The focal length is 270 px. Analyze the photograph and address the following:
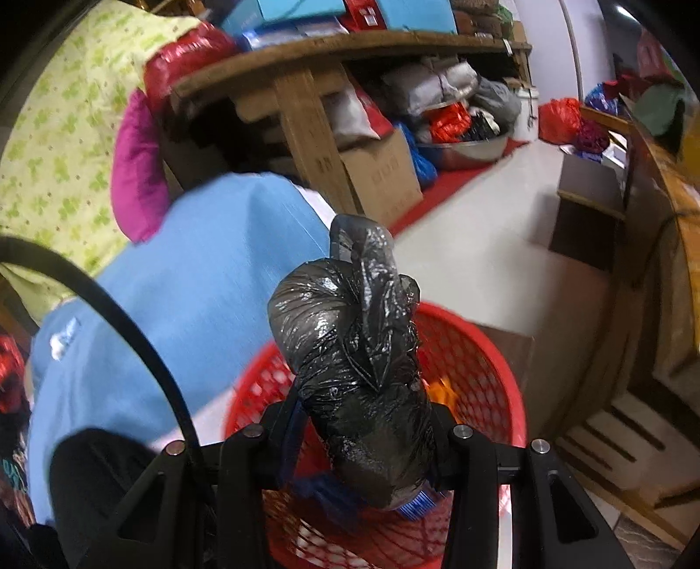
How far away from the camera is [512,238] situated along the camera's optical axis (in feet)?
2.34

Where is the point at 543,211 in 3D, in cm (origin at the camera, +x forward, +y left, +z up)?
(74.6, -67.8, 34.8)

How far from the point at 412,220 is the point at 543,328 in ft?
1.89

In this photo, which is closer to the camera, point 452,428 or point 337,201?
point 452,428

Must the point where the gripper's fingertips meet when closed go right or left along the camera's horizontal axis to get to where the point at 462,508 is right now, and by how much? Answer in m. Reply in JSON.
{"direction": "right", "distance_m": 0.024}

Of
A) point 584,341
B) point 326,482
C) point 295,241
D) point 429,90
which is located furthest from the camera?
point 429,90

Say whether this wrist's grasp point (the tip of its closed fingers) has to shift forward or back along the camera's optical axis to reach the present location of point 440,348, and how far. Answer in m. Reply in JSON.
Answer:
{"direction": "forward", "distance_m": 0.105}

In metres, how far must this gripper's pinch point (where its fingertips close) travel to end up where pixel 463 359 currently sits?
0.12

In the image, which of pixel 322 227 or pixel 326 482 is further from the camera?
pixel 322 227

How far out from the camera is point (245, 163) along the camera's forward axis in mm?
982

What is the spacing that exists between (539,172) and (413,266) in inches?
34.02

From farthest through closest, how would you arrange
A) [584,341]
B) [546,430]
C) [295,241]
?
1. [584,341]
2. [546,430]
3. [295,241]

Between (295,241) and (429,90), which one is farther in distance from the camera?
(429,90)

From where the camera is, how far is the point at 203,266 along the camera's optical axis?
263 mm

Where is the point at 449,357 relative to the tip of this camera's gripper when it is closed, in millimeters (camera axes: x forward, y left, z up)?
(99, -84, -7)

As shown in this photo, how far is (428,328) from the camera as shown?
0.23 m

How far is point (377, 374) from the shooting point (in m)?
0.09

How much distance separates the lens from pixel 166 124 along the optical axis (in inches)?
16.47

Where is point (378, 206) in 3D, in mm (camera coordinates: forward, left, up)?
(822, -77, 327)

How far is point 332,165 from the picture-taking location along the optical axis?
1.941ft

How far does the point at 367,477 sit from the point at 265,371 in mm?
192

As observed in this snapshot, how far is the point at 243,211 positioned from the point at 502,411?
0.33 meters

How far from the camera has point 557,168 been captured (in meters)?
0.90

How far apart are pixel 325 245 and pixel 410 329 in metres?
0.23

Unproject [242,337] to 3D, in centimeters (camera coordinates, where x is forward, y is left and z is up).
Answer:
(24.1, 10.7, -2.8)

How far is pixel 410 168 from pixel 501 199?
36.8cm

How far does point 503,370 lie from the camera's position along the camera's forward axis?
6.58 inches
